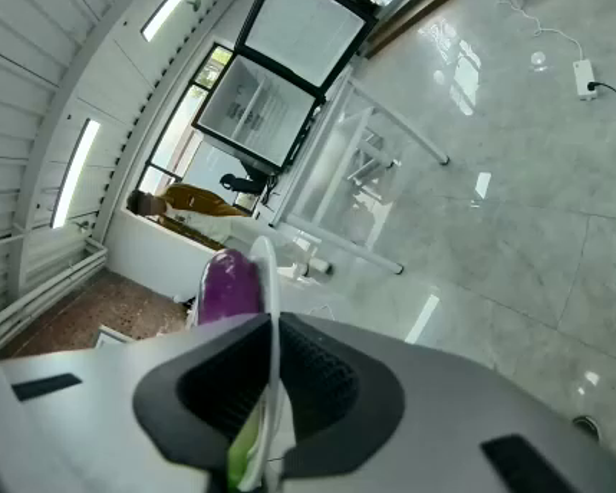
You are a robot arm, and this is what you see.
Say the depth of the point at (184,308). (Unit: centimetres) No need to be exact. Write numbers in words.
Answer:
three hundred fifty-four centimetres
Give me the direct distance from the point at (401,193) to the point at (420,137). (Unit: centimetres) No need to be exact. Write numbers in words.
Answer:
forty-five centimetres
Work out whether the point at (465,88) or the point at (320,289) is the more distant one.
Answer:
the point at (320,289)
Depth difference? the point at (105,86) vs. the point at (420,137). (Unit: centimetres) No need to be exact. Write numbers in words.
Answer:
forty-six centimetres
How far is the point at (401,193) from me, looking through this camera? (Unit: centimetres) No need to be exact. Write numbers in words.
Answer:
one hundred forty-two centimetres
